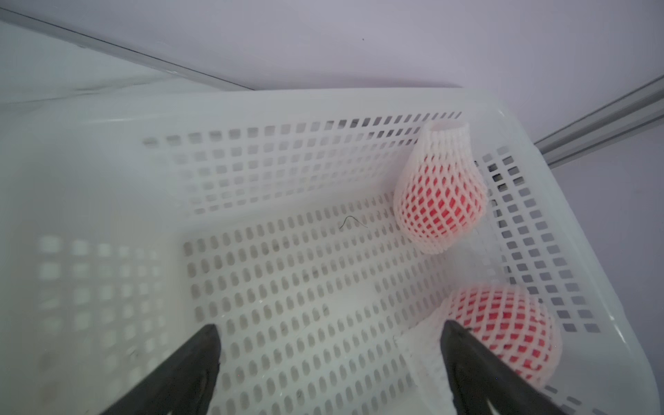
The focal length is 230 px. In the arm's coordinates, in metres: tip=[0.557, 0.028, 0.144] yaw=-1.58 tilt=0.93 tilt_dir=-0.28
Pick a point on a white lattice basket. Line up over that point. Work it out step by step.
White lattice basket: pixel (287, 108)
Spot straight below the gripper: (283, 324)
Gap right in the image ≈ -0.024 m
Gap up in the image ≈ 0.119 m
Image right, in the arm's axes = (cos(yaw), sin(yaw)) = (cos(-1.58), sin(-1.58)) = (-0.009, -1.000)
Image up, in the arm's axes = (-sin(yaw), cos(yaw)) = (1.000, -0.009)
Move = gap right × image right + gap up × image up = -0.024 × (-0.009, -1.000) + 0.119 × (1.000, -0.009) = (0.119, 0.023) m
Goal = tip + move = (0.557, 0.028) + (0.119, 0.023) = (0.676, 0.051) m
Distance to move = √(0.119² + 0.023²) = 0.121 m
Already lined up (within 0.02 m)? 0.121 ≥ 0.02, so no
